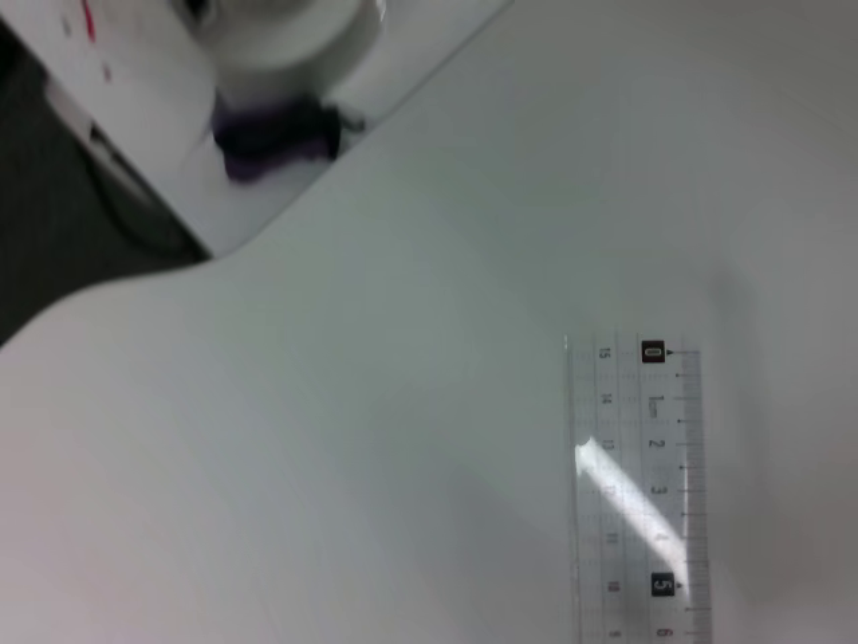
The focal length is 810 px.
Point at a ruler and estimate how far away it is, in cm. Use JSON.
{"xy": [636, 388], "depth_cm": 24.0}
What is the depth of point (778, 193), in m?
0.24
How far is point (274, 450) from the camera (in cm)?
23.9
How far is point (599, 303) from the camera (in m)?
0.24
